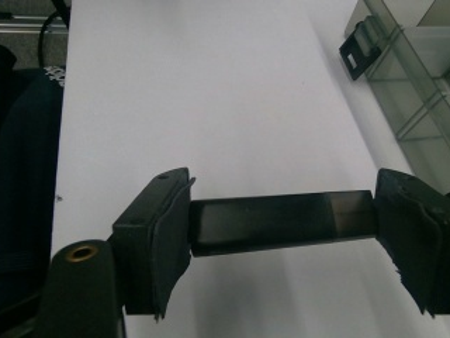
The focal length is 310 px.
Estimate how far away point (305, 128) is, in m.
0.177
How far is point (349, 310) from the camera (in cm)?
13.3
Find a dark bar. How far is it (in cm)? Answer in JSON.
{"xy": [245, 224], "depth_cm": 8.3}
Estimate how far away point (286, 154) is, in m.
0.167
